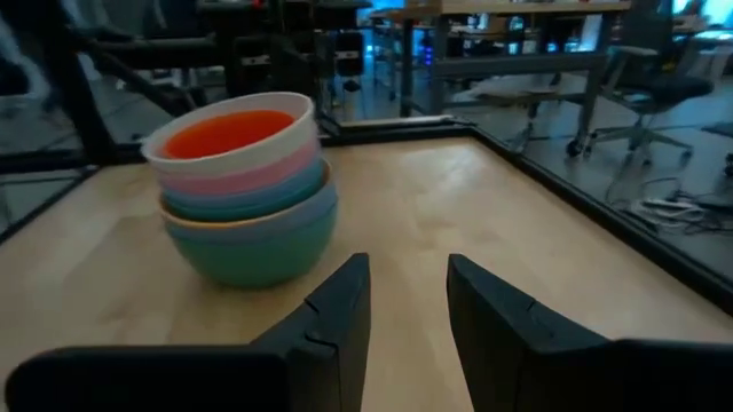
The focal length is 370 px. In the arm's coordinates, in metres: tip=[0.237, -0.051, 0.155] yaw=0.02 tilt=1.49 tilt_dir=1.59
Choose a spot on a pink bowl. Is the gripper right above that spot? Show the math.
Pink bowl: pixel (247, 181)
Where the gripper would land: below the image
Gap right in the image: about -0.106 m
Gap up in the image: about 0.178 m
Image right, in the arm's axes = (cos(yaw), sin(yaw)) = (cos(0.02), sin(0.02)) = (1.000, 0.020)
Image up, in the arm's axes = (-sin(yaw), cos(yaw)) = (-0.020, 1.000)
Move = gap right * image right + gap up * image up = -0.106 * (1.000, 0.020) + 0.178 * (-0.020, 1.000) = (-0.110, 0.176) m
Goal = tip + move = (0.237, -0.051) + (-0.110, 0.176) = (0.127, 0.125) m
Length of the move = sqrt((-0.110)^2 + 0.176^2) = 0.208 m
Lined up (within 0.02 m)? 0.208 >= 0.02, so no
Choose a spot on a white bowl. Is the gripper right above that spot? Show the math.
White bowl: pixel (253, 156)
Where the gripper would land: below the image
Gap right in the image: about -0.099 m
Gap up in the image: about 0.179 m
Image right, in the arm's axes = (cos(yaw), sin(yaw)) = (cos(0.02), sin(0.02)) = (1.000, 0.020)
Image up, in the arm's axes = (-sin(yaw), cos(yaw)) = (-0.020, 1.000)
Move = gap right * image right + gap up * image up = -0.099 * (1.000, 0.020) + 0.179 * (-0.020, 1.000) = (-0.103, 0.177) m
Goal = tip + move = (0.237, -0.051) + (-0.103, 0.177) = (0.134, 0.126) m
Length of the move = sqrt((-0.103)^2 + 0.177^2) = 0.205 m
Lined up (within 0.02 m)? 0.205 >= 0.02, so no
